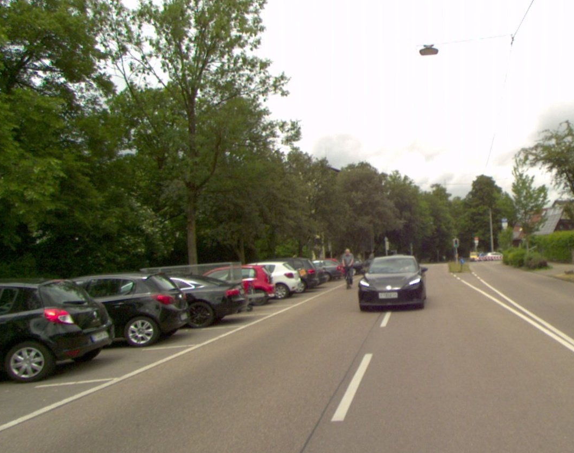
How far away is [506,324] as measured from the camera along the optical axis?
10022 mm

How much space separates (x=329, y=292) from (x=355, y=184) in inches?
1041

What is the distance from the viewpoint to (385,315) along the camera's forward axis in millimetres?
12970

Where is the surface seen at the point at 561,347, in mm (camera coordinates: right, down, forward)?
(4563, 2018, 7193)

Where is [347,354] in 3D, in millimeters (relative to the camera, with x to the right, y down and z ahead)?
(1076, 2155, 8172)

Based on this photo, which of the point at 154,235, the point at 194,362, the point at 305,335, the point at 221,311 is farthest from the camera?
the point at 154,235

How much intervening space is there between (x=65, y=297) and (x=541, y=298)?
42.8 ft

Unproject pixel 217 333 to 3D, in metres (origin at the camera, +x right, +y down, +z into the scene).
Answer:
(-1.46, 2.56, 12.39)

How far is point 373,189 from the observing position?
4578cm

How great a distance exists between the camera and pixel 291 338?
1040 cm

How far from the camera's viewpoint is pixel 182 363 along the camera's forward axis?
351 inches

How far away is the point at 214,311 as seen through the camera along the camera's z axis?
1268 cm

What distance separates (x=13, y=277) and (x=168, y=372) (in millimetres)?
15661

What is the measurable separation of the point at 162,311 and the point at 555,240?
37385 mm

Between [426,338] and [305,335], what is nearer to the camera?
[426,338]

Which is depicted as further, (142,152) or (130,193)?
(142,152)

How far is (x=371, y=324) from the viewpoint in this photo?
451 inches

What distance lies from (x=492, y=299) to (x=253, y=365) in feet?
32.4

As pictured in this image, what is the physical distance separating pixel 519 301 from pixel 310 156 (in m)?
28.6

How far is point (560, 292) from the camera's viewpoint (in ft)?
52.6

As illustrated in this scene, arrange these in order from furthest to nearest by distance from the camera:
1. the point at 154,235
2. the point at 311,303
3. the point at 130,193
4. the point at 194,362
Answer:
the point at 130,193, the point at 154,235, the point at 311,303, the point at 194,362

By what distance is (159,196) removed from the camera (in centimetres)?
3145

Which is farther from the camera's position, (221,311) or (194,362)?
(221,311)
